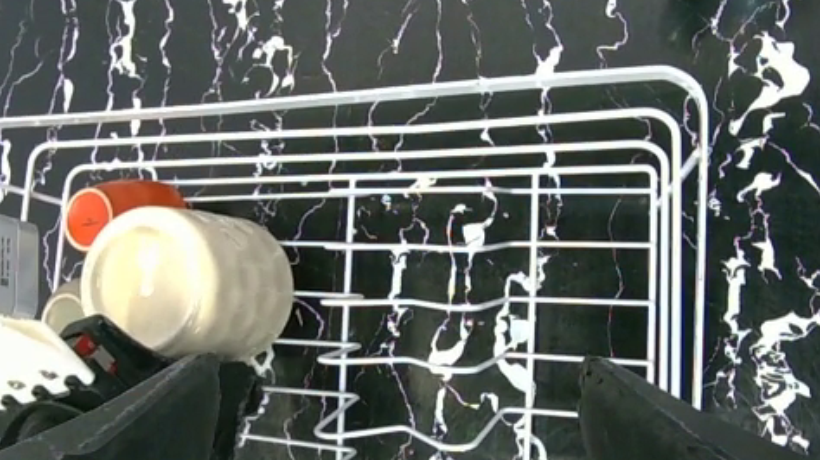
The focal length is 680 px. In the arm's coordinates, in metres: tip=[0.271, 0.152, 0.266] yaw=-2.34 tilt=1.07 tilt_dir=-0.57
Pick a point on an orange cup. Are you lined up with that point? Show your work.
Orange cup: pixel (96, 204)
Spot straight below the gripper: (552, 388)
Gap right in the image: about -0.249 m
Gap up in the image: about 0.109 m
Image right, in the arm's axes = (cos(yaw), sin(yaw)) = (cos(-2.34), sin(-2.34)) = (-0.696, -0.718)
Image up, in the arm's axes = (-sin(yaw), cos(yaw)) = (0.718, -0.696)
Move = gap right * image right + gap up * image up = -0.249 * (-0.696, -0.718) + 0.109 * (0.718, -0.696) = (0.252, 0.103) m
Target = tip + move = (0.271, 0.152) + (0.252, 0.103) = (0.523, 0.255) m
Distance to move = sqrt(0.252^2 + 0.103^2) = 0.272 m
Lined up (within 0.02 m)? 0.272 >= 0.02, so no
